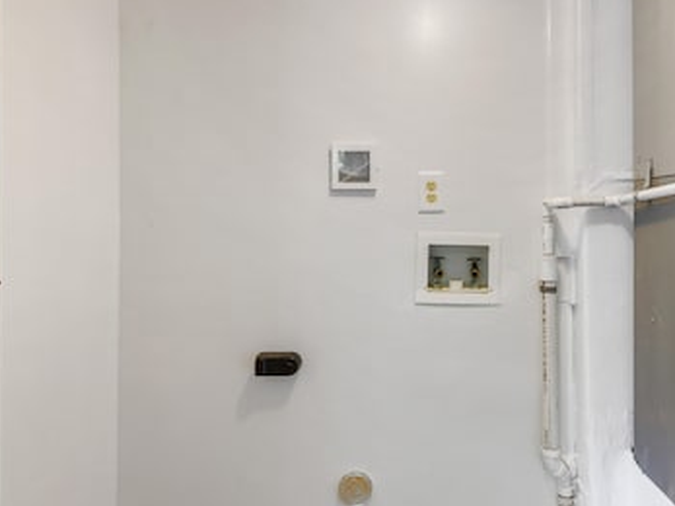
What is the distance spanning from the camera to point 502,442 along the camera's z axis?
166 cm

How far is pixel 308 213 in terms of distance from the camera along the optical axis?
175cm

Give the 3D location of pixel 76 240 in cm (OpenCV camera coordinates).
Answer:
(-76, -4, 164)

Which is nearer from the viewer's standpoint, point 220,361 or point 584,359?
point 584,359

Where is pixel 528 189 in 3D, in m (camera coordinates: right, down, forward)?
(0.68, -0.22, 1.64)

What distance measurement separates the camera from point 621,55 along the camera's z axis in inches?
57.4

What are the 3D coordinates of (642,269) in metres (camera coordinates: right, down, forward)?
(0.94, 0.05, 1.37)

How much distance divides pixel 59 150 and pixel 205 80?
50 centimetres

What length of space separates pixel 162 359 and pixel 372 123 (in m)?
1.09

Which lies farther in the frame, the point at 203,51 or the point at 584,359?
the point at 203,51

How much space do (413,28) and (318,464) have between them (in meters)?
1.55

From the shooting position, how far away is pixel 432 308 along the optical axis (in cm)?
170

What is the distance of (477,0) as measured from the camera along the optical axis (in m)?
1.63

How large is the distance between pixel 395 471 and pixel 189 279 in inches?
38.7

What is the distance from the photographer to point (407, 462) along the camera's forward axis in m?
1.72

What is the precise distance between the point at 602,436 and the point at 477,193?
2.94 ft

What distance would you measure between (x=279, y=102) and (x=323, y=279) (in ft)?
2.08

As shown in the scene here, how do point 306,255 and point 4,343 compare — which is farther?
point 306,255

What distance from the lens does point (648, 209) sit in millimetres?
1329

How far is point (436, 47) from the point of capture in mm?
1656

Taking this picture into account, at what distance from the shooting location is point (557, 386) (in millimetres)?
1613
